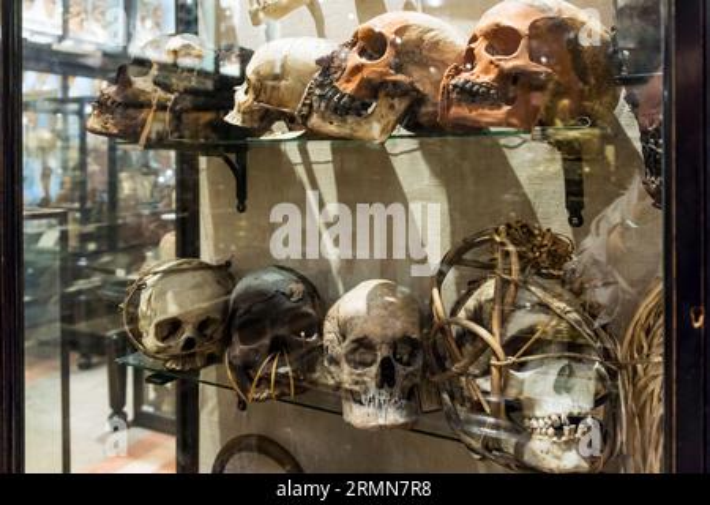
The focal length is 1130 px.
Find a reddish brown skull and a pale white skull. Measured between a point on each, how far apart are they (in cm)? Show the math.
Reddish brown skull: at (382, 78), depth ≈ 121.5 cm
Pale white skull: at (545, 384), depth ≈ 117.1 cm
Gap in the image plane ≈ 36.6 cm
Depth gap = 121.5 − 117.1 = 4.4 cm
Straight-line distance = √(gap in the image plane² + depth gap²) = √(36.6² + 4.4²) = 36.9 cm
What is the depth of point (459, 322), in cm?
123.1
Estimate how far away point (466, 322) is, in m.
1.222
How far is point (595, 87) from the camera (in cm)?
117.4
